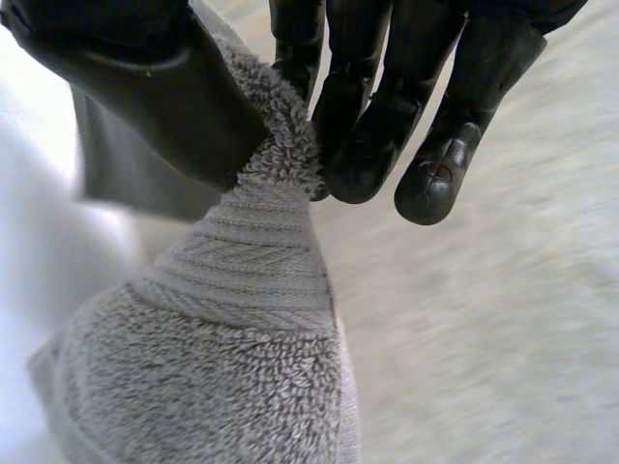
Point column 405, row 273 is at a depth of 533 millimetres.
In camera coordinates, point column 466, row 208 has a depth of 537 millimetres.
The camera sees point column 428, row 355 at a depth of 494 millimetres.
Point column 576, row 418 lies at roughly 433 millimetres from the camera.
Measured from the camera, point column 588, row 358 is 446 millimetres away.
